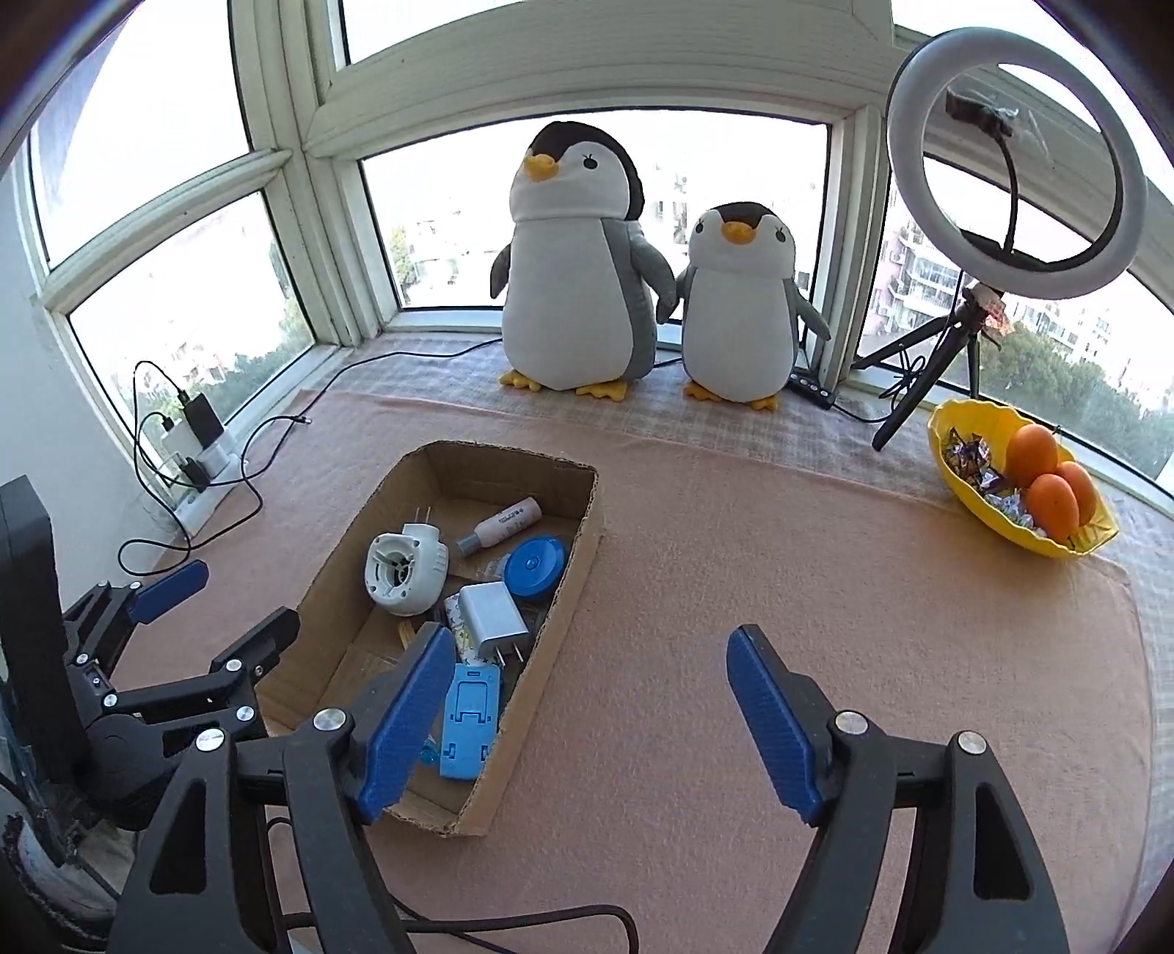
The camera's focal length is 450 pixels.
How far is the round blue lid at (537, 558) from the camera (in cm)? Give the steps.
True size ≈ 4.9 cm
Edges: (518, 598), (549, 536)
Apparent size = sqrt((549 - 518)^2 + (598 - 536)^2) = 69 px
Depth = focal length * true size / apparent size = 450 * 4.9 / 69 = 32.0 cm
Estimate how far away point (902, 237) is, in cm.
33.6
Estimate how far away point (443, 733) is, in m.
0.248
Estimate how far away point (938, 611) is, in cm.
28.1
